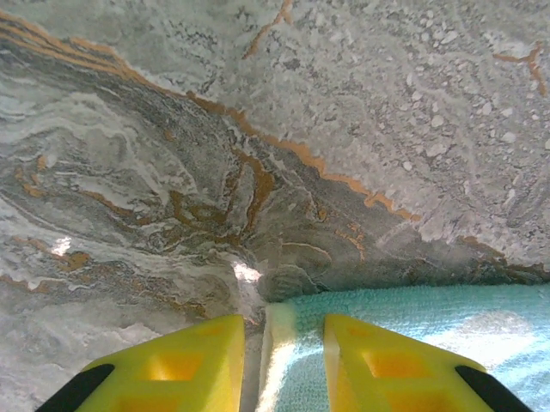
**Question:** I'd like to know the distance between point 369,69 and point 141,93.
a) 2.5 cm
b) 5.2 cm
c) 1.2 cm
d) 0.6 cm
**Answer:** b

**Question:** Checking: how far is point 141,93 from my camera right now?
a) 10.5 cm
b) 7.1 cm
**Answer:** b

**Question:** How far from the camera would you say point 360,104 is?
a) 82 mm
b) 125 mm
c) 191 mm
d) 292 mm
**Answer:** a

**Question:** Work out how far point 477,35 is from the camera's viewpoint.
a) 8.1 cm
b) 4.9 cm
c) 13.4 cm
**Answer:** a

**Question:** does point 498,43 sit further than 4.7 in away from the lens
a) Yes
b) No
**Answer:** b

